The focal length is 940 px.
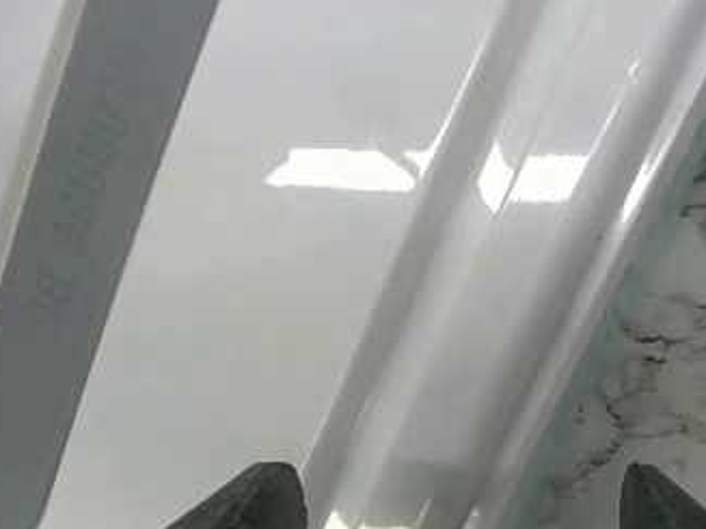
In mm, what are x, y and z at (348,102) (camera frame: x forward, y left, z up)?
(173, 0, 29)

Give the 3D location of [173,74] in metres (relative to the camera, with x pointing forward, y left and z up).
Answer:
(0.194, 0.034, 0.036)

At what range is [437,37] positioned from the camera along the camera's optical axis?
165 millimetres

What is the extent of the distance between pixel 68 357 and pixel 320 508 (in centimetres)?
7.0

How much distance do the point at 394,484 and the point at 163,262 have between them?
2.62 inches

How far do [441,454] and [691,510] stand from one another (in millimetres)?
61

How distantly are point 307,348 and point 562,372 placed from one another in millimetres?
48

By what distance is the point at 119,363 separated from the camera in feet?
0.665

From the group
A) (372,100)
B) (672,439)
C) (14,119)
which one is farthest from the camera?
(672,439)

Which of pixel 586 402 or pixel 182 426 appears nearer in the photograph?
pixel 182 426

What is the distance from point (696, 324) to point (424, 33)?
0.545 ft

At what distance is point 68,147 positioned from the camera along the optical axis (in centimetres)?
20.9

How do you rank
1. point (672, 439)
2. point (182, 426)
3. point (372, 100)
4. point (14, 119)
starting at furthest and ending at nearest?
point (672, 439) > point (14, 119) > point (182, 426) > point (372, 100)

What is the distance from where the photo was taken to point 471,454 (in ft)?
0.540

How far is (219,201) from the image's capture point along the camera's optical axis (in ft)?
0.618

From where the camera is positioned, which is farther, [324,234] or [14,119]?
[14,119]

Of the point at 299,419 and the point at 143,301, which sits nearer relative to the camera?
the point at 299,419

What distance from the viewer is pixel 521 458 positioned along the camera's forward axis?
16.8cm

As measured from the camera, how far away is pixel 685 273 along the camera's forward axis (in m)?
0.290

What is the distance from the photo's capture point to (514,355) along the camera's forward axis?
0.159 m

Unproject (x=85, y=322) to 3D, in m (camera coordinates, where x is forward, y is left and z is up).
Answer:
(0.208, 0.056, -0.013)

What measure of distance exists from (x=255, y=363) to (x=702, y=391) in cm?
16.7

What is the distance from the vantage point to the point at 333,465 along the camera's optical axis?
0.572 ft
